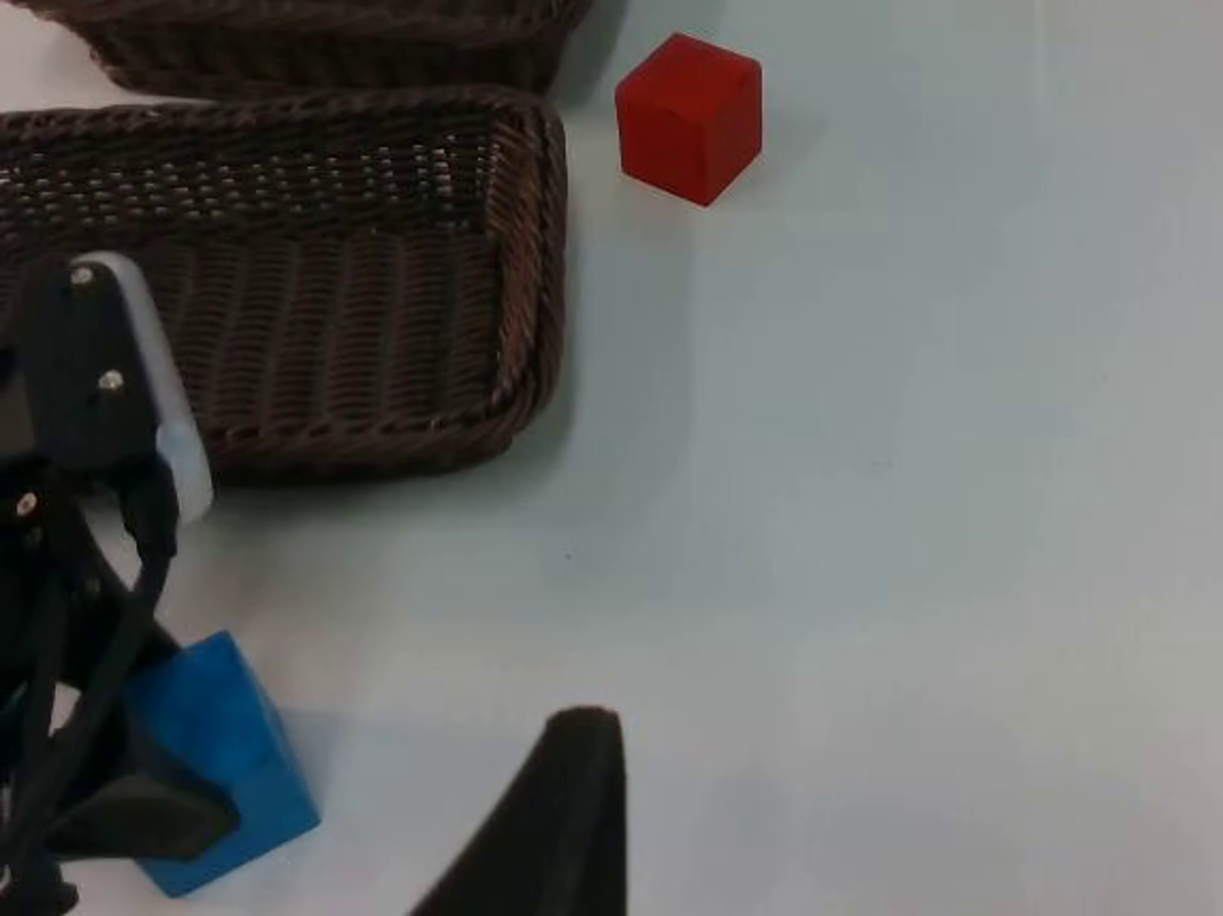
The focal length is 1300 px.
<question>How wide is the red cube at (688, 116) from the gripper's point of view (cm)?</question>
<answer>Approximately 7.4 cm.</answer>
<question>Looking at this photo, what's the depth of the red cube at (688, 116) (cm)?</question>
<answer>Around 55.9 cm.</answer>
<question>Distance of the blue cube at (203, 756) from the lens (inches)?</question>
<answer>It's 14.8 in away.</answer>
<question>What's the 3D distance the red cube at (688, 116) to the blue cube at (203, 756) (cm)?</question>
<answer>Just about 32.6 cm.</answer>
